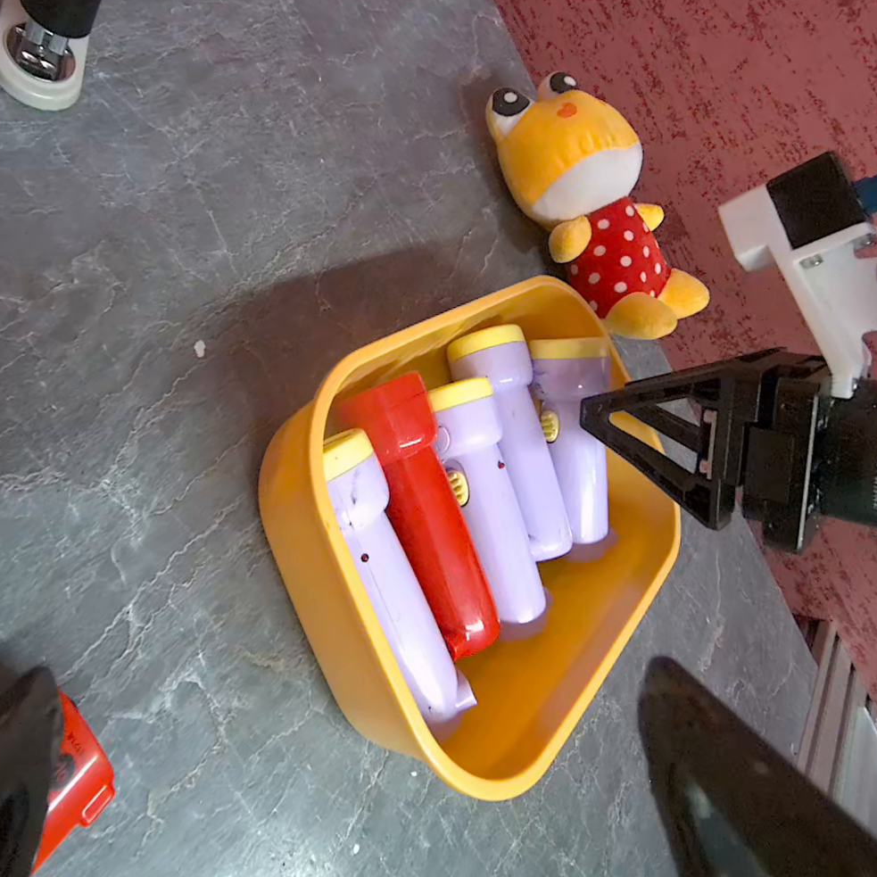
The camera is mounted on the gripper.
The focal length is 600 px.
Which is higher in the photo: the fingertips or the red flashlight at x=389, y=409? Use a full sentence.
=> The red flashlight at x=389, y=409 is higher in the photo.
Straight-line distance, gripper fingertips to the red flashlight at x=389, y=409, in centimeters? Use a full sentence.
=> The gap between the jaw tips and the red flashlight at x=389, y=409 is about 18.1 centimeters.
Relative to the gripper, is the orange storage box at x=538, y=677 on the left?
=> no
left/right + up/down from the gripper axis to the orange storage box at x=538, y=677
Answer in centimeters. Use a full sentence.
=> The in-plane displacement from the gripper axis to the orange storage box at x=538, y=677 amounts to 8.5 centimeters right and 15.9 centimeters down.
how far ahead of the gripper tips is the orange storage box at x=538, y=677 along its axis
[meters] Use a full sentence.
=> The gripper's remaining advance to be level with the orange storage box at x=538, y=677 is 0.119 meters.
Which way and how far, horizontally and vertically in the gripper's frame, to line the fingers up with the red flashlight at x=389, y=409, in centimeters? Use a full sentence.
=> The in-plane displacement from the gripper axis to the red flashlight at x=389, y=409 amounts to 1.8 centimeters right and 5.7 centimeters down.
